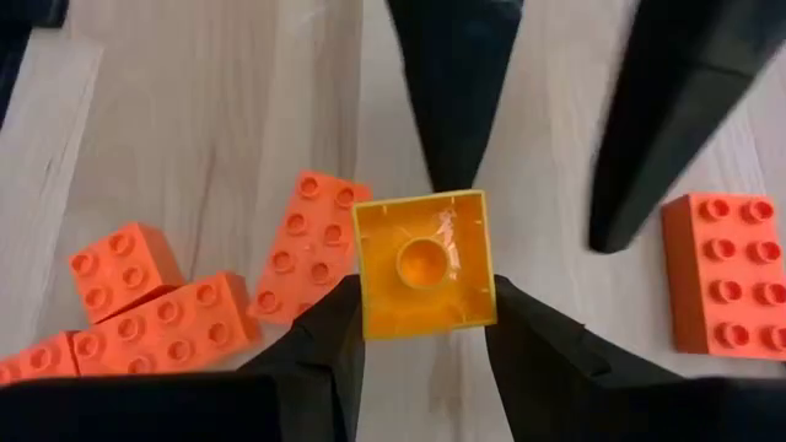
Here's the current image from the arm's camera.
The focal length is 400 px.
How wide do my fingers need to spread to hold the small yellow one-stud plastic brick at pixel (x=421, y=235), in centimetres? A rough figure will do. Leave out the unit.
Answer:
3
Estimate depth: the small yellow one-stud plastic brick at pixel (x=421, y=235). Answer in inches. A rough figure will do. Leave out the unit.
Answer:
4
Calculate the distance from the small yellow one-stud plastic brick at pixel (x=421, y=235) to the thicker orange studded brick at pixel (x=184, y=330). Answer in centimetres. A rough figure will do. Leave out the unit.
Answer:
11
